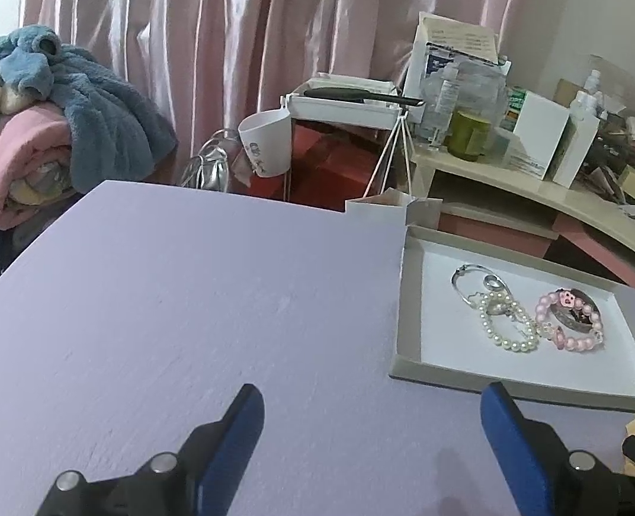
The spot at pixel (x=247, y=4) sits 767 millimetres from the camera.
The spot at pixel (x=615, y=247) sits 625 millimetres from the camera.
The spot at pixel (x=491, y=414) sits 95 millimetres from the camera.
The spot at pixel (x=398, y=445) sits 216 millimetres from the camera.
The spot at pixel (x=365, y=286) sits 345 millimetres from the camera.
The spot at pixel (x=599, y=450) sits 201 millimetres from the camera.
